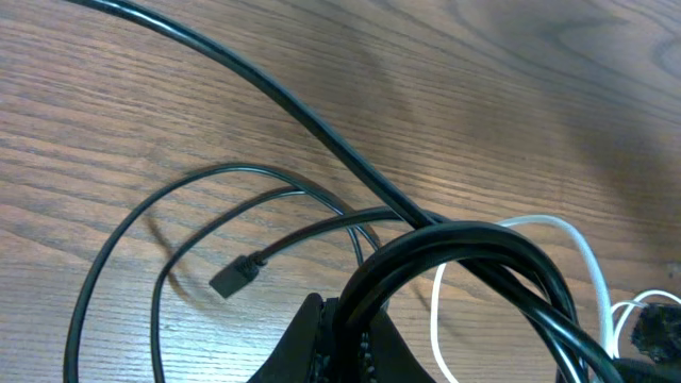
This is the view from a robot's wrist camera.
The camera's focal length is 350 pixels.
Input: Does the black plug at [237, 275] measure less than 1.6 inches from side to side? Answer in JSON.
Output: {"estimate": true}
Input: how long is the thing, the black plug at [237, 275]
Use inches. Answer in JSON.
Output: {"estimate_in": 1}
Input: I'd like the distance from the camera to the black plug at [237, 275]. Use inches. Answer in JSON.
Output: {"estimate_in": 9}
